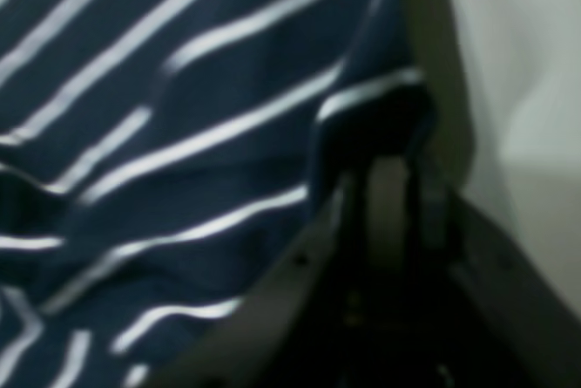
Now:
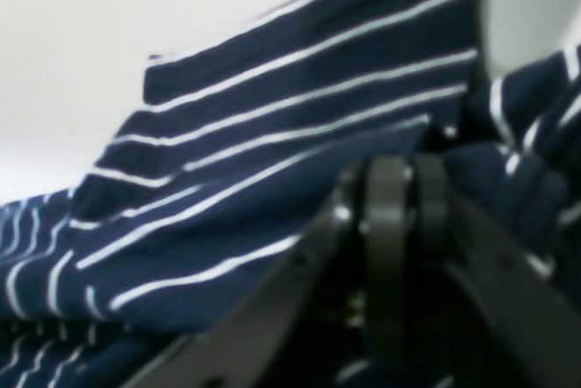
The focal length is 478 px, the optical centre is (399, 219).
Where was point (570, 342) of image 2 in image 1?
on the gripper
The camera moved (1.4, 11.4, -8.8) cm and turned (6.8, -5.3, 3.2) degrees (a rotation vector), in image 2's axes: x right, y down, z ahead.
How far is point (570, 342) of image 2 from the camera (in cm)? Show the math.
Match in image 1: it moves with the camera, so can't triangulate
Depth ~ 6.6 cm
